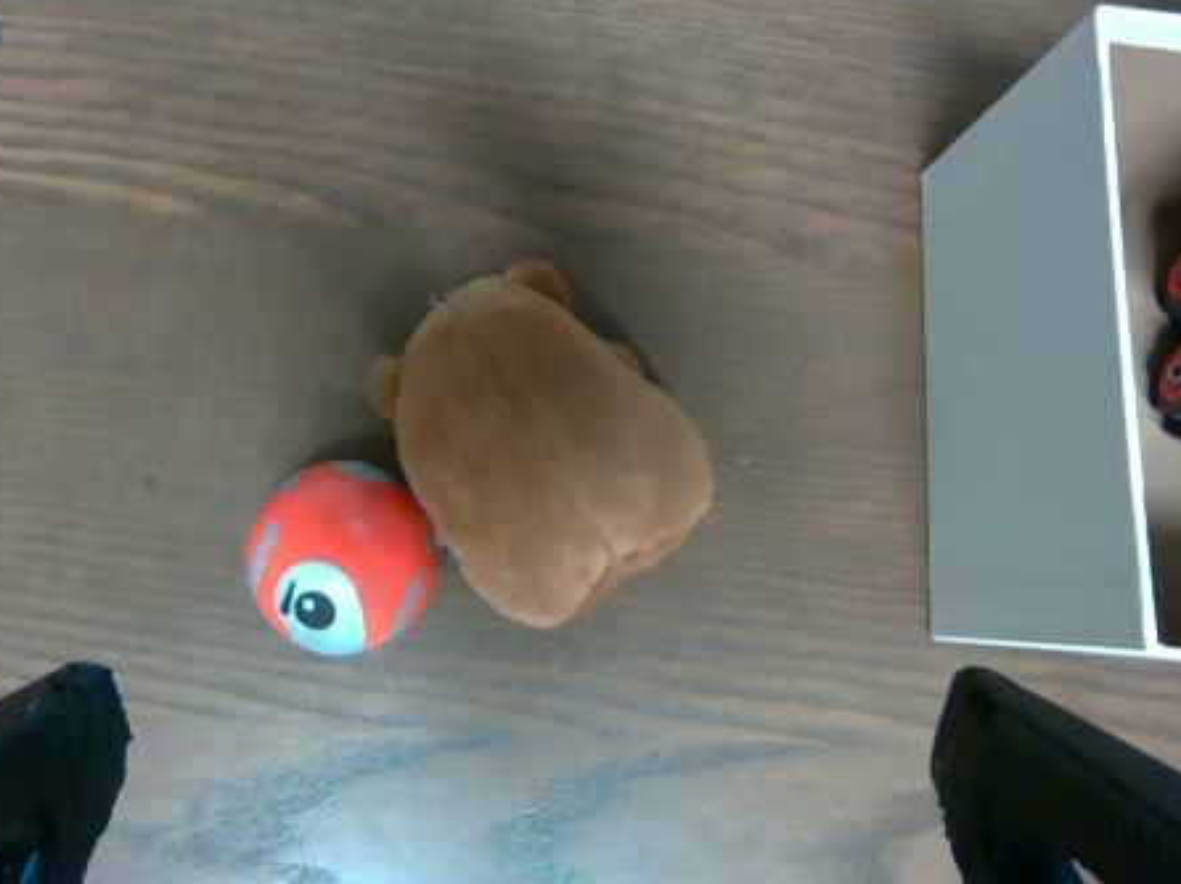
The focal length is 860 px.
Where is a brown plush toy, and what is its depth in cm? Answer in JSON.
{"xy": [554, 461], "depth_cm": 22.7}
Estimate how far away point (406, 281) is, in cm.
32.5
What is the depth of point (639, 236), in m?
0.336
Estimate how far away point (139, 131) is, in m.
0.333
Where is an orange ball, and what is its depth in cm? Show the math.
Position in the image: (340, 559)
Edge pixels: (284, 485), (395, 633)
Apparent size = √((395 − 284)² + (633 − 485)²) = 185 px
Actual size ≈ 5.6 cm
Distance from the camera = focal length × actual size / apparent size = 860 × 5.6 / 185 = 26.0 cm
